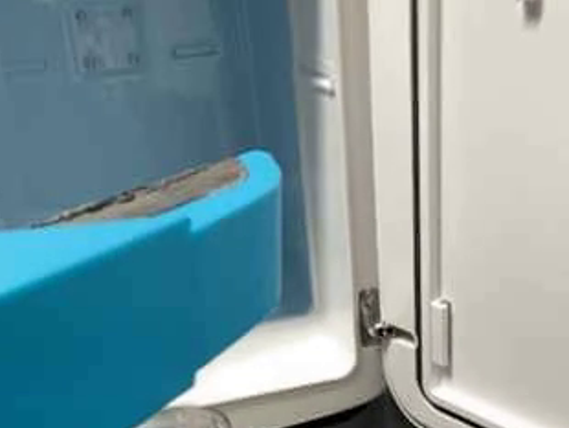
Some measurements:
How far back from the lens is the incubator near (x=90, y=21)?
Around 55.8 cm
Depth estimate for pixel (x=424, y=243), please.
Around 38.5 cm
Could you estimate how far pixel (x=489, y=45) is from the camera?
Around 33.8 cm
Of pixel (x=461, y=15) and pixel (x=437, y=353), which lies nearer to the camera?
Pixel (x=461, y=15)
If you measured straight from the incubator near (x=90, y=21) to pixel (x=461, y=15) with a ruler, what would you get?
Around 29.9 cm
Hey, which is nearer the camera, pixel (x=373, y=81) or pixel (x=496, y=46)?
Pixel (x=496, y=46)
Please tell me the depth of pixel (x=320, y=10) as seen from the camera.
Around 40.9 cm
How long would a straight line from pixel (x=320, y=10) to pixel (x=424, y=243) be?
Around 12.8 cm
